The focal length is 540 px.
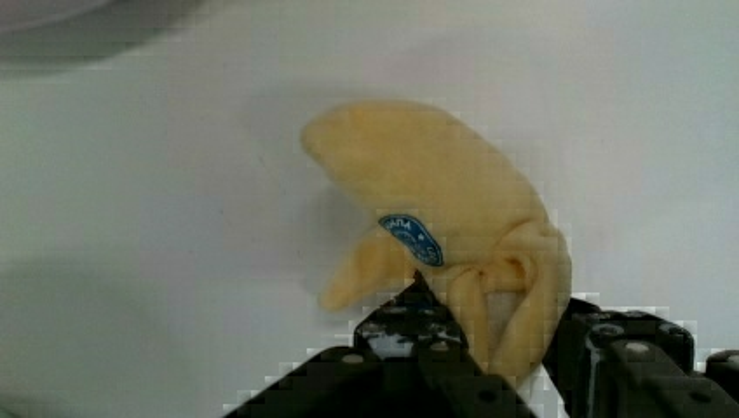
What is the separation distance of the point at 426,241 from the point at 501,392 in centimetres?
7.9

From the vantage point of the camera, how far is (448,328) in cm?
12.6

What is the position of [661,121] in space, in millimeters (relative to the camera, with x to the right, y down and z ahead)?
(104, -30, 199)

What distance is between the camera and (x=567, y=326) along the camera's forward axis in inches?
5.72

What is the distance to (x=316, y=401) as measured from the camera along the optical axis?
92 millimetres

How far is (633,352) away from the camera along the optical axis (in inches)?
4.51

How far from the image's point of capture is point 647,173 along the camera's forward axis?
198 millimetres

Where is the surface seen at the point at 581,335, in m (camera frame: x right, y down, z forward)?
(0.051, 0.033, 0.136)

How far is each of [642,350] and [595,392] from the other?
0.02m

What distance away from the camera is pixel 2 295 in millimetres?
201

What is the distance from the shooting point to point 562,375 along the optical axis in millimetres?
151

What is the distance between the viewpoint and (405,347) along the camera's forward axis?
11.5cm

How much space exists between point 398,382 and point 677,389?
5.0 cm

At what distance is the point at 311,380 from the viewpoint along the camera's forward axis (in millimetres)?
99

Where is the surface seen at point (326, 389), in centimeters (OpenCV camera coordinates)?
(-0.9, 3.3, 9.6)

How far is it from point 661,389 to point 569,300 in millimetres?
56

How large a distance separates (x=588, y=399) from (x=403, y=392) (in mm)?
54
